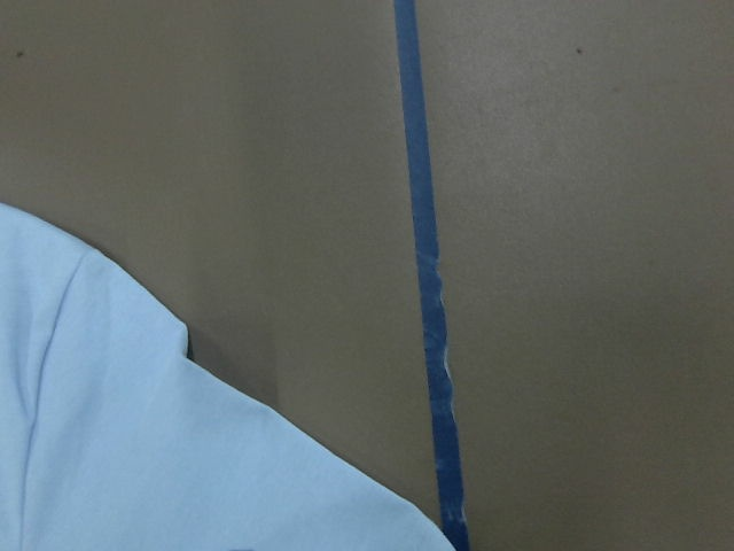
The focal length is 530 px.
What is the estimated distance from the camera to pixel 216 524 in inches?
8.82

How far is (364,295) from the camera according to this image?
0.767 feet

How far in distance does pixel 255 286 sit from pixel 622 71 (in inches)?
7.44

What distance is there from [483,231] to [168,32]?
19.7 cm

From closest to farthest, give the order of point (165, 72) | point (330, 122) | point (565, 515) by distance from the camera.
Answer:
point (565, 515), point (330, 122), point (165, 72)

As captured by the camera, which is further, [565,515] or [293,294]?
[293,294]

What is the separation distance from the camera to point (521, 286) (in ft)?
0.73

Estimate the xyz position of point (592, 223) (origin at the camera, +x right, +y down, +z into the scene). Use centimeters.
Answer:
(9.4, -2.1, 22.2)

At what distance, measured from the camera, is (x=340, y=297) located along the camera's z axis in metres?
0.24

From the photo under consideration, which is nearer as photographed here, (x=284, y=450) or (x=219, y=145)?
(x=284, y=450)

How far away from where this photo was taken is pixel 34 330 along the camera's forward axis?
0.846 feet

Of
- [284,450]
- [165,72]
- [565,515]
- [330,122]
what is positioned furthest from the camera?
[165,72]

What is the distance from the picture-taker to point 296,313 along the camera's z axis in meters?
0.24

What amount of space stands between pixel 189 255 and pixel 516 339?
15.4cm

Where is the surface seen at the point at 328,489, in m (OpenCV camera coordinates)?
(-0.016, 0.089, 0.219)

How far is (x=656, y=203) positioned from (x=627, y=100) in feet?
0.16

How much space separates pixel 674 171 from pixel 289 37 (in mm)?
189

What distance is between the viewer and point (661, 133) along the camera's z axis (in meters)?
0.22

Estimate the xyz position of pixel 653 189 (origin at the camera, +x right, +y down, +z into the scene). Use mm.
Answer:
(118, -35, 220)

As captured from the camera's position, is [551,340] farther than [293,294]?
No

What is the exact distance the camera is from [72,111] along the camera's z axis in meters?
0.28

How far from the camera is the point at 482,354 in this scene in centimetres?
22.0

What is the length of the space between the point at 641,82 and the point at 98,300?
0.27m
